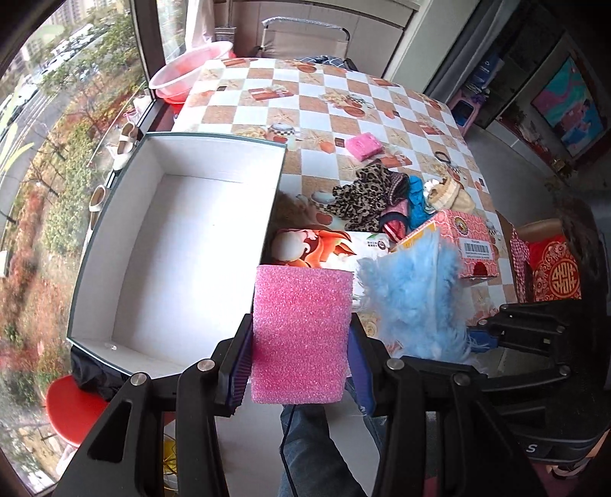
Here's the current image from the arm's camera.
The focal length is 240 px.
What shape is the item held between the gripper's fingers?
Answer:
Roughly rectangular, like a block
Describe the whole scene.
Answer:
A black two-fingered gripper holds a pink, sponge-like item in front of a table with a checkered, fruit-patterned cover. On the table are an open, empty white box and a pile of cloths and packages, including a leopard-print cloth and a fluffy light blue one. A large window on the left looks down on trees and a road, and a screen is visible on the right.
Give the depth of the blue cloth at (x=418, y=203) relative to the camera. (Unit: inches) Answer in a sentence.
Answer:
It's 13.2 inches away.
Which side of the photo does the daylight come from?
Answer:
The left, through the window
